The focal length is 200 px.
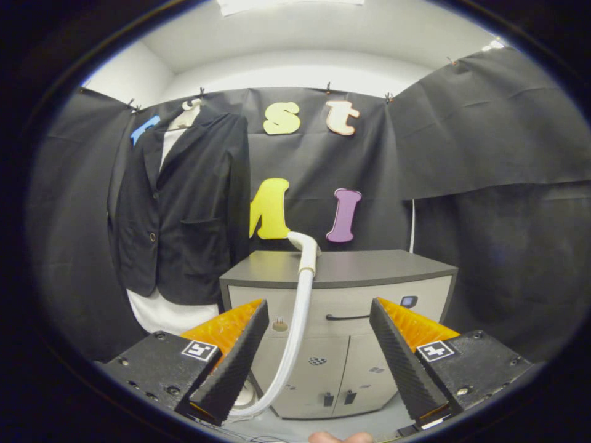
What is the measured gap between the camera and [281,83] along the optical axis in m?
0.96

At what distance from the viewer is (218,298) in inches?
16.87

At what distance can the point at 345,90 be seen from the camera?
3.135ft

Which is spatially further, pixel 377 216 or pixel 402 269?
pixel 377 216

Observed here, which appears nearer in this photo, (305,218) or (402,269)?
(402,269)

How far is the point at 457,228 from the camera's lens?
0.63 meters

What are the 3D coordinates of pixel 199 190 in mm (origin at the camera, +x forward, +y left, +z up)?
(453, 243, 89)

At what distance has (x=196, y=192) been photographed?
451 mm

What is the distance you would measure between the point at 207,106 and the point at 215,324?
694mm

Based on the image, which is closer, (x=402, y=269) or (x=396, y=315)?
(x=396, y=315)

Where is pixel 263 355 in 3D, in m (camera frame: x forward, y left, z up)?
(0.357, 0.091, -0.357)

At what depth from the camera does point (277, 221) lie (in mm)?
944

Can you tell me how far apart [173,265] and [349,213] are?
84.6 cm

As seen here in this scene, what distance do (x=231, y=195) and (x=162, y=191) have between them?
20.6 centimetres

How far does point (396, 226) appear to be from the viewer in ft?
3.17

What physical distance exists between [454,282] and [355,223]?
699mm

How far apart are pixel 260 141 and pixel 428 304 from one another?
3.456 feet

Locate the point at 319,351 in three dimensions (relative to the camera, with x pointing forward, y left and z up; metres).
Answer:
(0.357, -0.041, -0.339)

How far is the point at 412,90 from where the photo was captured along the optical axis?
67.1cm

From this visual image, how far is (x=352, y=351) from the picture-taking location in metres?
0.36

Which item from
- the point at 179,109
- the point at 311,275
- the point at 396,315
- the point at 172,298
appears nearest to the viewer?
the point at 396,315

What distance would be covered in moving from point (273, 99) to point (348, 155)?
594 mm

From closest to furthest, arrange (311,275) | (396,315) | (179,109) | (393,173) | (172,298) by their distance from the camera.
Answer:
1. (396,315)
2. (311,275)
3. (172,298)
4. (179,109)
5. (393,173)
